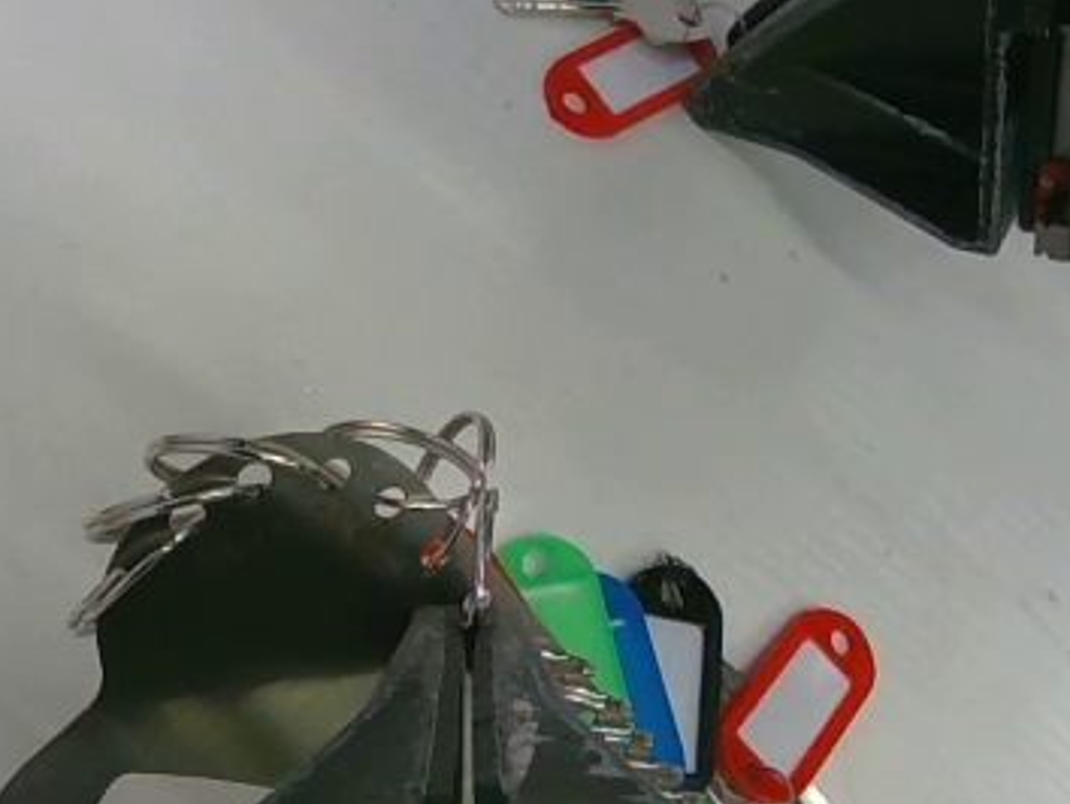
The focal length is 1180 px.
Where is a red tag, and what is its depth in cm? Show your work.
Location: (606, 86)
Edge pixels: (608, 33), (651, 114)
Size in the image = sqrt((651 - 608)^2 + (114 - 33)^2) = 92 px
True size: about 2.2 cm
Distance from the camera = focal length * true size / size in the image = 1180 * 2.2 / 92 = 28.2 cm
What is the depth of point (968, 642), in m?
0.263
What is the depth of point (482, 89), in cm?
26.0
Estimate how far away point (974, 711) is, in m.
0.259
